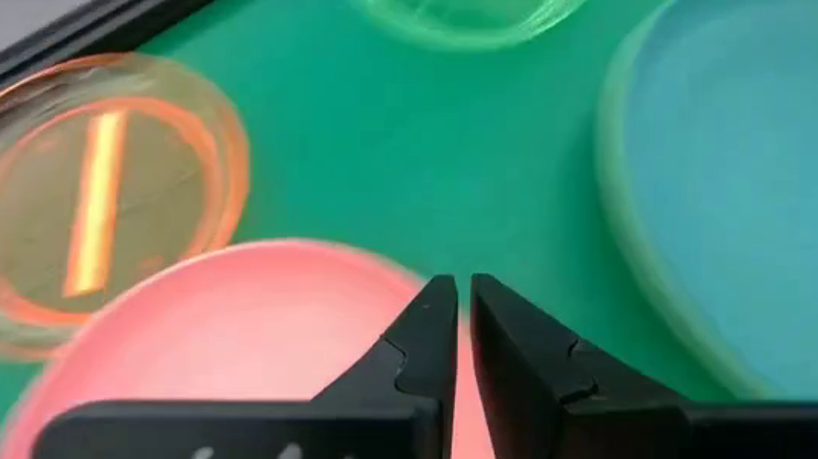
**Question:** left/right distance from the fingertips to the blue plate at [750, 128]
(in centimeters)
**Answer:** right 15.9

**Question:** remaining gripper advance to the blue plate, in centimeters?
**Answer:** 15.1

